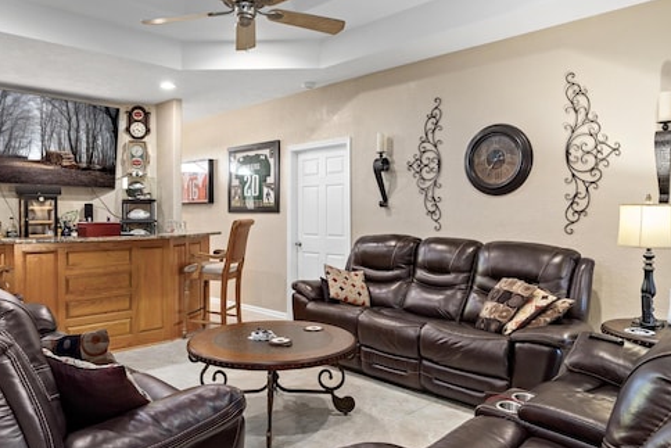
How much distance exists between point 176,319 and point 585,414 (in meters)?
4.13

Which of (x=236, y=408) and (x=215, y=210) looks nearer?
(x=236, y=408)

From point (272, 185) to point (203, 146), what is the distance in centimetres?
174

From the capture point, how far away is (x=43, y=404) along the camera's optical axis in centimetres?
128

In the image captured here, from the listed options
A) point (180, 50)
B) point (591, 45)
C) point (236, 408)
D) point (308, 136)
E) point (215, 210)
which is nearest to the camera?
point (236, 408)

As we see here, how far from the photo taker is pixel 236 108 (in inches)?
260

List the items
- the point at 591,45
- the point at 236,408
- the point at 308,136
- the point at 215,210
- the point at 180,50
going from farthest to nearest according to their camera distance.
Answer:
the point at 215,210 > the point at 308,136 > the point at 180,50 > the point at 591,45 > the point at 236,408

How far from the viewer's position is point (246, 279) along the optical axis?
259 inches

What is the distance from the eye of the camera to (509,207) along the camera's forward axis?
422 cm

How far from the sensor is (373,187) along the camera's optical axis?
5.18 m

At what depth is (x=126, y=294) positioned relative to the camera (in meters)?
4.63

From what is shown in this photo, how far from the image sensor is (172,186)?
5.99 m

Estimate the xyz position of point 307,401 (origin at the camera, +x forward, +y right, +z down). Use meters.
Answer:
(3.40, -0.20, 1.22)

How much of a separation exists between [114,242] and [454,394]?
3.21m

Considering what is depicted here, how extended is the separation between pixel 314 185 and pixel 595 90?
3021mm

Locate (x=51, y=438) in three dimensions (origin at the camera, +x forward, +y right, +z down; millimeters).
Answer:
(1269, -750, 568)

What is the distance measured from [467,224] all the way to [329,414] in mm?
2135

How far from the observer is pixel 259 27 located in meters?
4.45

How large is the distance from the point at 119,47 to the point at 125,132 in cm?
183

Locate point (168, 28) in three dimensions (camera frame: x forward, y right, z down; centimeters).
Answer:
(444, -152, -177)

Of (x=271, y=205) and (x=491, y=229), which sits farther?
(x=271, y=205)

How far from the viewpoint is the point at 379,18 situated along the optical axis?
437cm

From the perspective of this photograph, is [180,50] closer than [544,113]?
No
